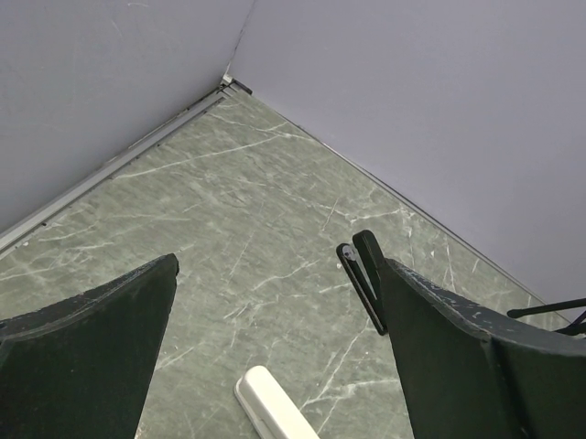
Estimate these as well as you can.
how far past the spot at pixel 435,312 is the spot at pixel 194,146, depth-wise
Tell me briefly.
47.3 cm more distance.
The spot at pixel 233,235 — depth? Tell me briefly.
About 49.4 cm.
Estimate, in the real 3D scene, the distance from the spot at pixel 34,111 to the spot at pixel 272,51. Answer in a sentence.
I get 48.4 cm.
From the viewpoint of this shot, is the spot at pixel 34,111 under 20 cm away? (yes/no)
No
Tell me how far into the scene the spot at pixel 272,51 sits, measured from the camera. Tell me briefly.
Looks like 69.8 cm.
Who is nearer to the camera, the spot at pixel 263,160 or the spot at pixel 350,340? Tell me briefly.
Should be the spot at pixel 350,340.
